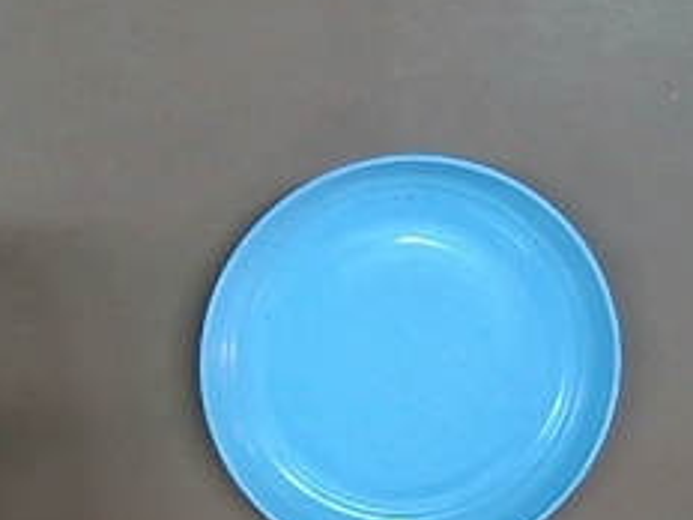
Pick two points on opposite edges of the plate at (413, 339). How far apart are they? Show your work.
Actual span ~ 19.9 cm
Edges: (201, 363), (619, 363)
Span in the image = 619 - 201 = 418 px
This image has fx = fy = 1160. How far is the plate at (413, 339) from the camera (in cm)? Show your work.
Distance = focal length * actual span / span in the image = 1160 * 19.9 / 418 = 55.2 cm
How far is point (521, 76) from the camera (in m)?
0.547
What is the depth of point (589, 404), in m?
0.557
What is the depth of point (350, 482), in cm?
57.2
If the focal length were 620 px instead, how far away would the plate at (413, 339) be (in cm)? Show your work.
Distance = focal length * actual span / span in the image = 620 * 19.9 / 418 = 29.5 cm
